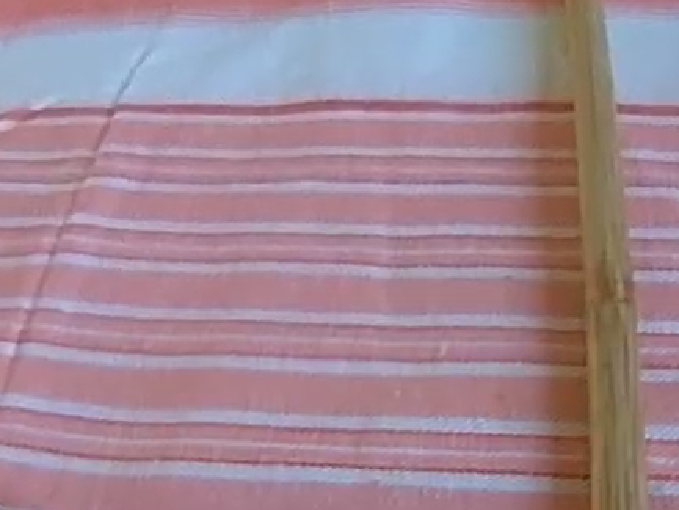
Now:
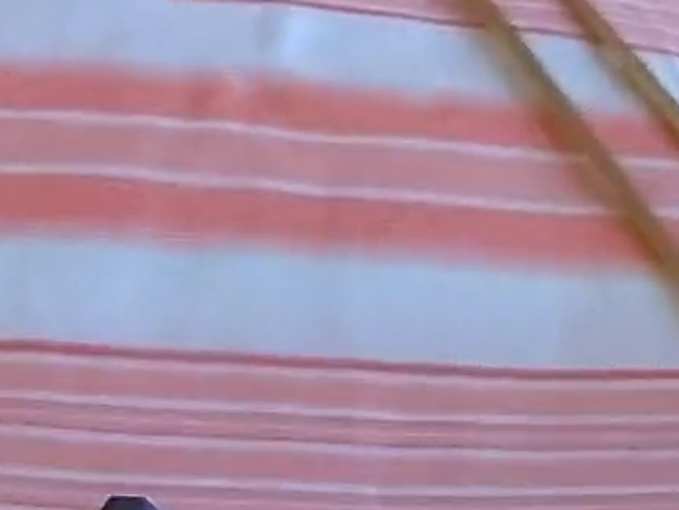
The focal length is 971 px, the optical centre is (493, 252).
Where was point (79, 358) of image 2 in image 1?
[379, 115]
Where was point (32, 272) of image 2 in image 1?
[322, 43]
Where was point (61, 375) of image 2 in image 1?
[357, 131]
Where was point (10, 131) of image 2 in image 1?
out of view
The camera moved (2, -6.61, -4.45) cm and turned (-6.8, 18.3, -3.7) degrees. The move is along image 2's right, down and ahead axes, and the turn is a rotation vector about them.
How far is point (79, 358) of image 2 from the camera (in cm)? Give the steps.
Match in image 1: (379, 115)
Lens distortion: too large to triangulate
Depth by eye ~ 18.8 cm
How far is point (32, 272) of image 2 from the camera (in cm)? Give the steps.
Match in image 1: (322, 43)
Lens distortion: too large to triangulate
Depth by eye ~ 19.5 cm
